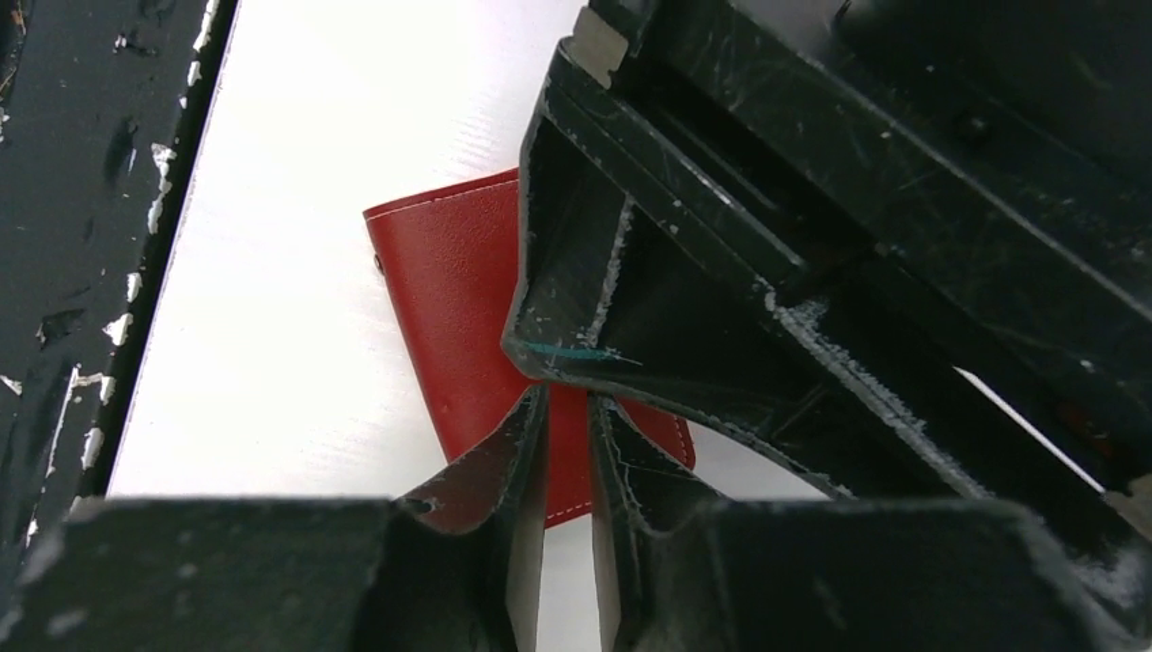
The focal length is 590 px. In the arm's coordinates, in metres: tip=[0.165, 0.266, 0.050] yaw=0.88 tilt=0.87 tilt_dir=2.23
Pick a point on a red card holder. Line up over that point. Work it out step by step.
Red card holder: at (442, 231)
Where the gripper would land: (532, 373)
Offset right in the picture ≈ -0.030 m
Offset up in the picture ≈ 0.043 m
Picture right, in the arm's axes = (cos(yaw), sin(yaw)) = (cos(0.88), sin(0.88)) = (0.637, 0.771)
Picture up, in the arm's axes = (-sin(yaw), cos(yaw)) = (-0.771, 0.637)
Move = offset right × picture right + offset up × picture up = -0.030 × (0.637, 0.771) + 0.043 × (-0.771, 0.637) = (-0.052, 0.004) m
New position = tip + move = (0.165, 0.266) + (-0.052, 0.004) = (0.113, 0.270) m
Length of the move = √((-0.052)² + 0.004²) = 0.052 m
Already lined up (within 0.02 m)? 0.052 ≥ 0.02, so no
